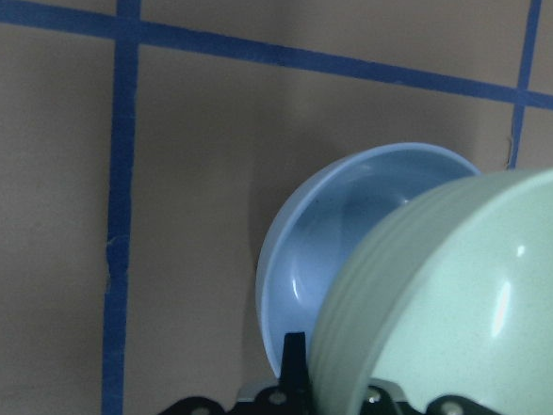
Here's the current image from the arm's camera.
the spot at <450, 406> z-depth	105 millimetres.
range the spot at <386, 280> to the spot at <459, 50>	200 millimetres.
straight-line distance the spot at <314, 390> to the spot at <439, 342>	63 millimetres.
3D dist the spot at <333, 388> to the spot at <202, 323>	125 millimetres.
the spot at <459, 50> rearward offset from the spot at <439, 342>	96 millimetres.
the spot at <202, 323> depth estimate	227 millimetres.
